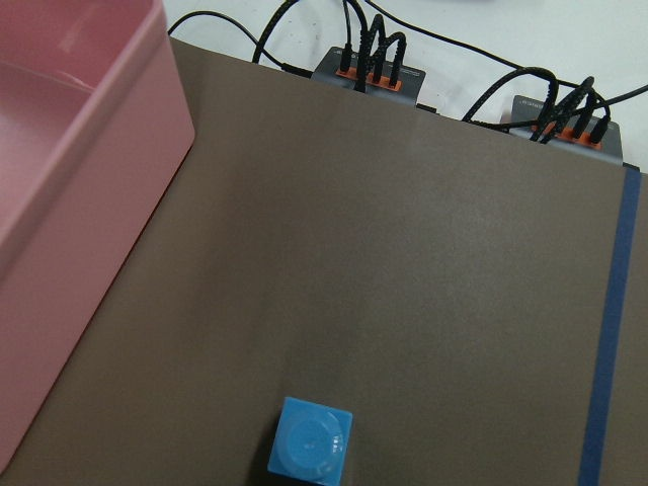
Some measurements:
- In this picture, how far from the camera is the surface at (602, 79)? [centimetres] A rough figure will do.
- about 45cm
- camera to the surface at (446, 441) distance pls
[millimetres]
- about 239mm
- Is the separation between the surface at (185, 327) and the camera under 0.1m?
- no
